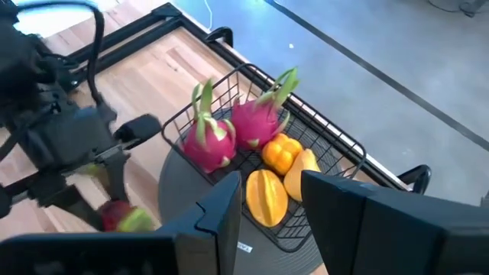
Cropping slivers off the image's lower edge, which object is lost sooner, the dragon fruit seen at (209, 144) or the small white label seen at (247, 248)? The small white label.
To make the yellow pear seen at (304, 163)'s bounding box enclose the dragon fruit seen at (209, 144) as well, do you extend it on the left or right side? Left.
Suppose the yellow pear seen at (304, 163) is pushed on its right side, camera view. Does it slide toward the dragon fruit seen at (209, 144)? Yes.
